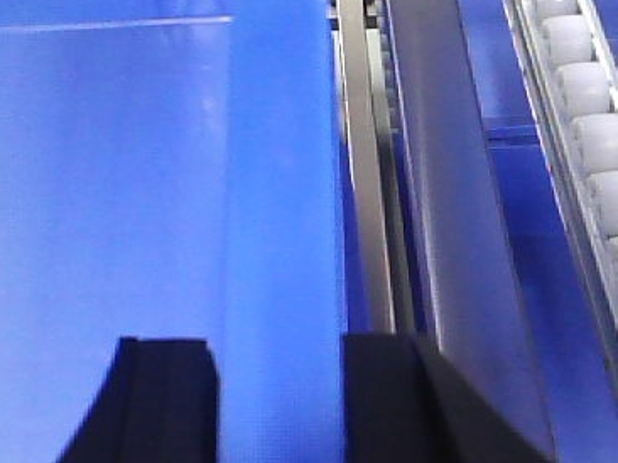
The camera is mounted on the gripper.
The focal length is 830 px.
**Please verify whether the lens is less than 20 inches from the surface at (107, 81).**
Yep

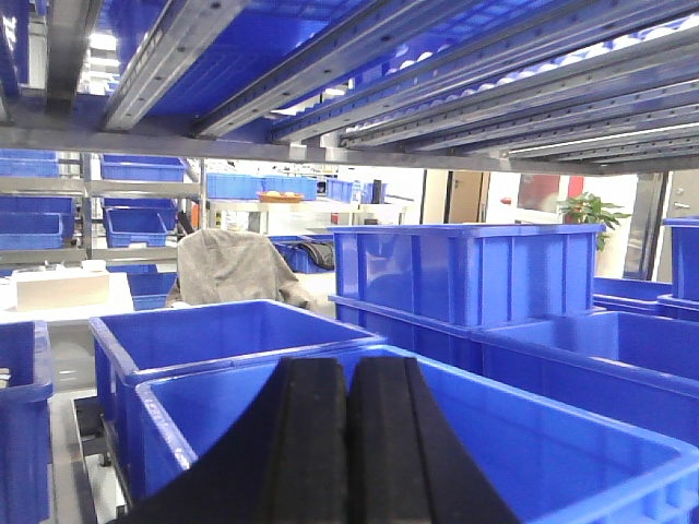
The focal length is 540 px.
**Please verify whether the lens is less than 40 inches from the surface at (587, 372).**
Yep

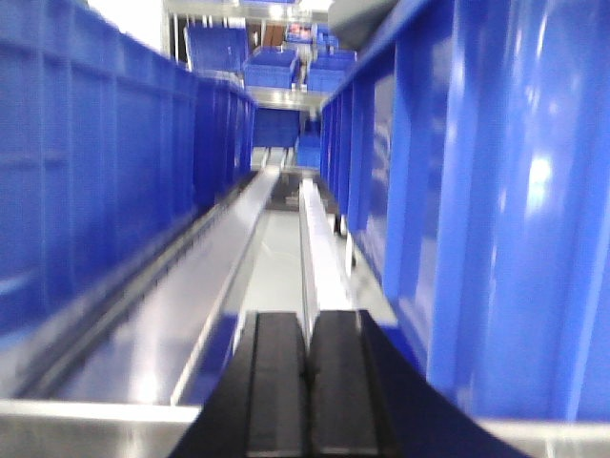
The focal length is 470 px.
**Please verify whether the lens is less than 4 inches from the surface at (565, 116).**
Nope

